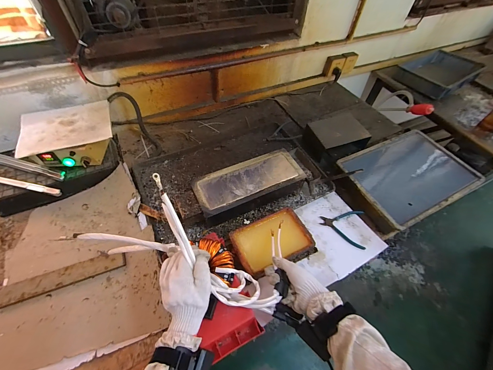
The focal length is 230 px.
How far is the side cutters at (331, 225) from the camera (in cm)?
70.5
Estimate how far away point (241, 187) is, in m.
0.689
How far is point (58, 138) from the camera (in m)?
0.700
